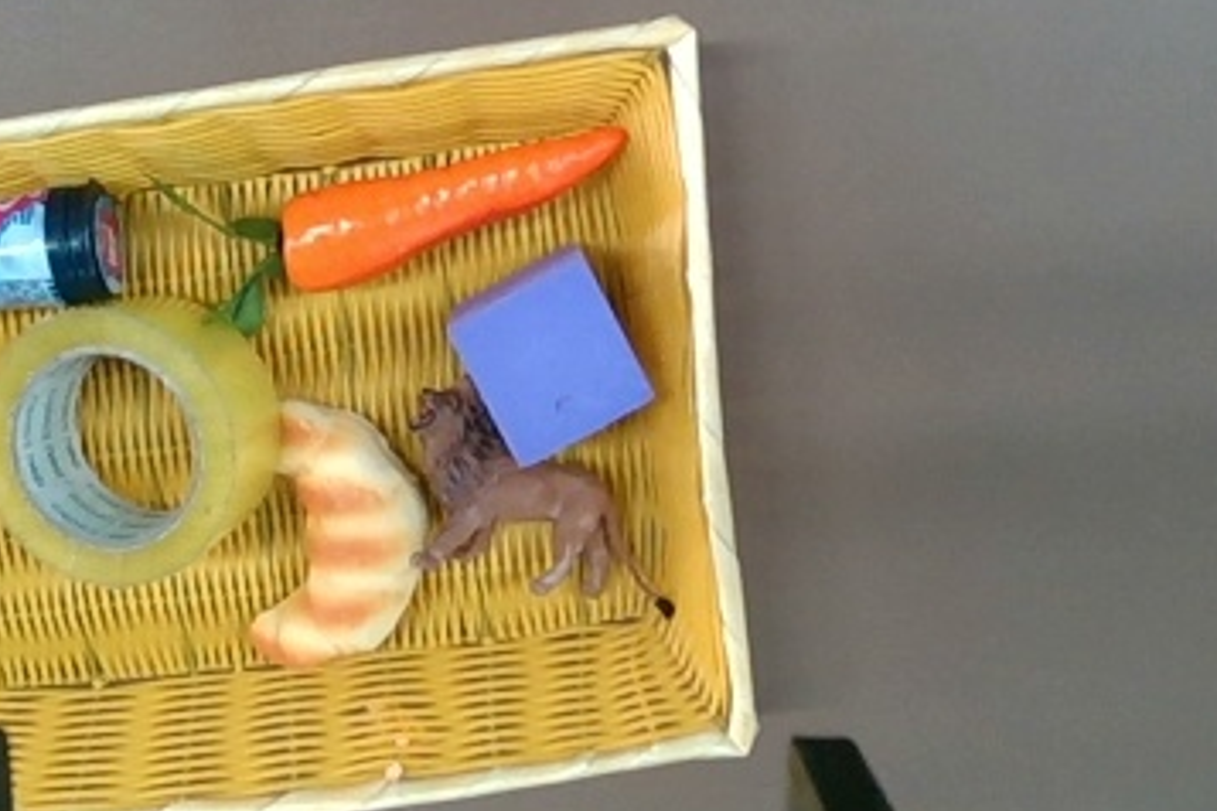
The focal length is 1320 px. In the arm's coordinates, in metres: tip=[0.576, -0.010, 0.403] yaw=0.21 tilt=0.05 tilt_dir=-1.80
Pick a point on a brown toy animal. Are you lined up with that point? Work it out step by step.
Brown toy animal: pixel (478, 485)
Where the gripper would land: (480, 299)
Offset right in the picture ≈ -0.002 m
Offset up in the picture ≈ -0.080 m
Picture right, in the arm's axes = (cos(yaw), sin(yaw)) = (cos(0.21), sin(0.21)) = (0.978, 0.208)
Picture up, in the arm's axes = (-sin(yaw), cos(yaw)) = (-0.208, 0.978)
Move = offset right × picture right + offset up × picture up = -0.002 × (0.978, 0.208) + (-0.080) × (-0.208, 0.978) = (0.015, -0.079) m
Target = tip + move = (0.576, -0.010) + (0.015, -0.079) = (0.591, -0.089) m
Length of the move = √(0.015² + (-0.079)²) = 0.080 m
Lined up (within 0.02 m)? 0.080 ≥ 0.02, so no
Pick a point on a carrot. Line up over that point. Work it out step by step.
Carrot: pixel (359, 230)
Where the gripper would land: (480, 299)
Offset right in the picture ≈ -0.047 m
Offset up in the picture ≈ 0.026 m
Picture right, in the arm's axes = (cos(yaw), sin(yaw)) = (cos(0.21), sin(0.21)) = (0.978, 0.208)
Picture up, in the arm's axes = (-sin(yaw), cos(yaw)) = (-0.208, 0.978)
Move = offset right × picture right + offset up × picture up = -0.047 × (0.978, 0.208) + 0.026 × (-0.208, 0.978) = (-0.051, 0.016) m
Target = tip + move = (0.576, -0.010) + (-0.051, 0.016) = (0.525, 0.006) m
Length of the move = √((-0.051)² + 0.016²) = 0.053 m
Lined up before moving (within 0.02 m)? 0.053 ≥ 0.02, so no
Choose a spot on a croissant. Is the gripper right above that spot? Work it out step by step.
Croissant: pixel (359, 495)
Where the gripper would land: (480, 299)
Offset right in the picture ≈ -0.050 m
Offset up in the picture ≈ -0.082 m
Picture right, in the arm's axes = (cos(yaw), sin(yaw)) = (cos(0.21), sin(0.21)) = (0.978, 0.208)
Picture up, in the arm's axes = (-sin(yaw), cos(yaw)) = (-0.208, 0.978)
Move = offset right × picture right + offset up × picture up = -0.050 × (0.978, 0.208) + (-0.082) × (-0.208, 0.978) = (-0.032, -0.091) m
Target = tip + move = (0.576, -0.010) + (-0.032, -0.091) = (0.544, -0.101) m
Length of the move = √((-0.032)² + (-0.091)²) = 0.096 m
Lined up (within 0.02 m)? 0.096 ≥ 0.02, so no
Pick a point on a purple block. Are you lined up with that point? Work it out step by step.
Purple block: pixel (540, 342)
Where the gripper would land: (480, 299)
Offset right in the picture ≈ 0.023 m
Offset up in the picture ≈ -0.015 m
Picture right, in the arm's axes = (cos(yaw), sin(yaw)) = (cos(0.21), sin(0.21)) = (0.978, 0.208)
Picture up, in the arm's axes = (-sin(yaw), cos(yaw)) = (-0.208, 0.978)
Move = offset right × picture right + offset up × picture up = 0.023 × (0.978, 0.208) + (-0.015) × (-0.208, 0.978) = (0.026, -0.010) m
Target = tip + move = (0.576, -0.010) + (0.026, -0.010) = (0.602, -0.020) m
Length of the move = √(0.026² + (-0.010)²) = 0.028 m
Lined up (within 0.02 m)? 0.028 ≥ 0.02, so no
